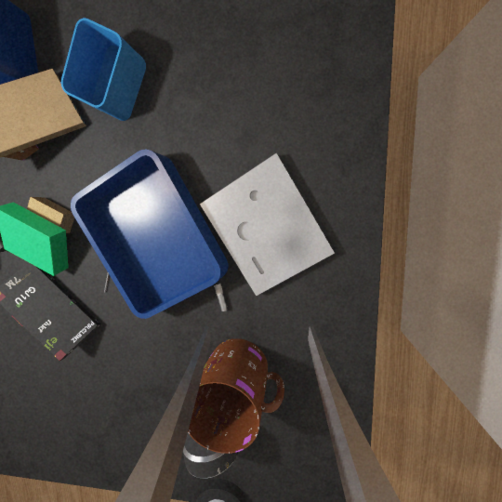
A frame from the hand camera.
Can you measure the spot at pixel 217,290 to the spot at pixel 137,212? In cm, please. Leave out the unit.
17.6
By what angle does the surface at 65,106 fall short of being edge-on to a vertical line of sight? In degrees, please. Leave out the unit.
66
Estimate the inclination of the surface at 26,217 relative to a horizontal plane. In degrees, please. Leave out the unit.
68
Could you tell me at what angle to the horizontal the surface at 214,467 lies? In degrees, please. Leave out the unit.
25
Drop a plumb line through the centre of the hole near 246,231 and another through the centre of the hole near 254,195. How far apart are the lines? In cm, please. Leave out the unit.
5.1
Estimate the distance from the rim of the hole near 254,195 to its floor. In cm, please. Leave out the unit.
0.8
